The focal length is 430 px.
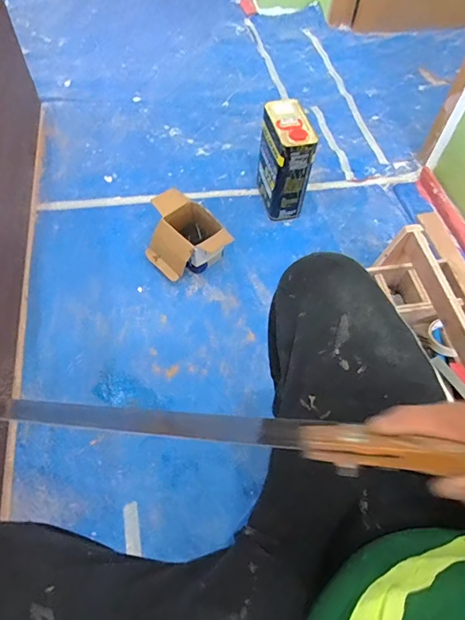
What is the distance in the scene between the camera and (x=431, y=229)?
3.659 feet

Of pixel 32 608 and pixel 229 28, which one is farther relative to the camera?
pixel 229 28

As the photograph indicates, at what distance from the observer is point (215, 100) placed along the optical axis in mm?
1382

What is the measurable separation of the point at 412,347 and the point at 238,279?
612 mm

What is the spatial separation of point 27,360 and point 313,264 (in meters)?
0.663

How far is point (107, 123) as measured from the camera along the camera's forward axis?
1303mm

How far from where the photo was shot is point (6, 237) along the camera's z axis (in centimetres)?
93.2

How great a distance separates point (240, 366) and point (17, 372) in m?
0.449

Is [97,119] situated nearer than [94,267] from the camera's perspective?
No

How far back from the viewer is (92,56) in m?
1.486

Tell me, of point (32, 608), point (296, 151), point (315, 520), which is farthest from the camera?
point (296, 151)

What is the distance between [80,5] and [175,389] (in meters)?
1.573

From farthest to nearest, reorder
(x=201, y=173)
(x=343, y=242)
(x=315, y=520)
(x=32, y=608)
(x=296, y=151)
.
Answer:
(x=201, y=173)
(x=343, y=242)
(x=296, y=151)
(x=315, y=520)
(x=32, y=608)

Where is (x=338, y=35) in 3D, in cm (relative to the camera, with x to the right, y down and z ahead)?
(40.0, -103.4, 162.8)

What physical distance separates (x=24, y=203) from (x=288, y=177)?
64.7 centimetres

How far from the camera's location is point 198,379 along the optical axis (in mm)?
903

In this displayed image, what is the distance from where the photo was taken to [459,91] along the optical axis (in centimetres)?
104.4

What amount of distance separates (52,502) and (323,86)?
4.639 ft

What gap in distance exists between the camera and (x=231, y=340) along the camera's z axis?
95.6cm

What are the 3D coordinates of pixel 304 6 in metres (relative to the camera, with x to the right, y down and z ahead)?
(0.277, -1.171, 1.668)

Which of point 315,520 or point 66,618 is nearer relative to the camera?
point 66,618

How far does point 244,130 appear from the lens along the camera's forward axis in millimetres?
1317

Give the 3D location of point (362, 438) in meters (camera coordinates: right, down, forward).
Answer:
(0.080, 0.079, 0.266)
